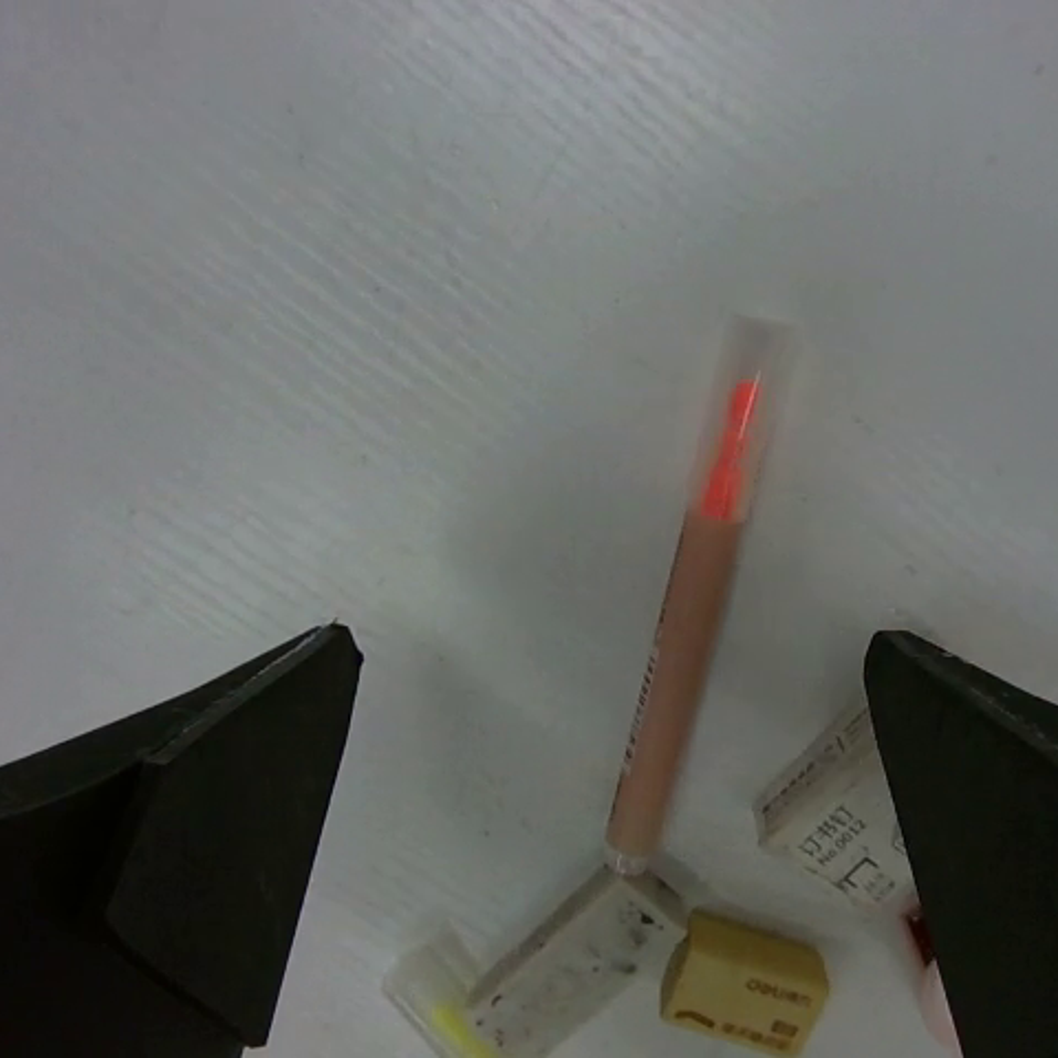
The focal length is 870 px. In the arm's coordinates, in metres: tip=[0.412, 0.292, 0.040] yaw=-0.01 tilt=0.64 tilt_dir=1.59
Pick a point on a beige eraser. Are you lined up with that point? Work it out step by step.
Beige eraser: at (748, 986)
Spot straight below the gripper: (610, 595)
Gap right in the image ≈ 0.029 m
Gap up in the image ≈ -0.085 m
Image right, in the arm's axes = (cos(yaw), sin(yaw)) = (cos(-0.01), sin(-0.01)) = (1.000, -0.010)
Image up, in the arm's axes = (-sin(yaw), cos(yaw)) = (0.010, 1.000)
Move = gap right · image right + gap up · image up = 0.029 · (1.000, -0.010) + (-0.085) · (0.010, 1.000) = (0.028, -0.085) m
New position = tip + move = (0.412, 0.292) + (0.028, -0.085) = (0.440, 0.207) m
Distance to move = √(0.028² + (-0.085)²) = 0.089 m
Lined up (within 0.02 m)? 0.089 ≥ 0.02, so no
